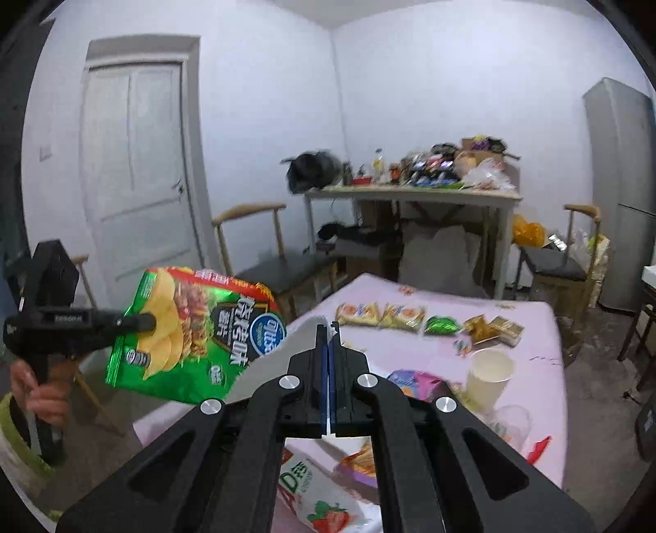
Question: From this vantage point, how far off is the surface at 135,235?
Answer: around 134 centimeters

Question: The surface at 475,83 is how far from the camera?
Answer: around 144 centimeters

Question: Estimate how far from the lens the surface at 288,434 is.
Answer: around 7 centimeters

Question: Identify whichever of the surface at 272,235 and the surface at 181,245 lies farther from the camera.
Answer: the surface at 272,235

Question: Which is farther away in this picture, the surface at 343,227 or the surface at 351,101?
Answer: the surface at 351,101

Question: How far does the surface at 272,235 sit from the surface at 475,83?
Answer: around 228 centimeters

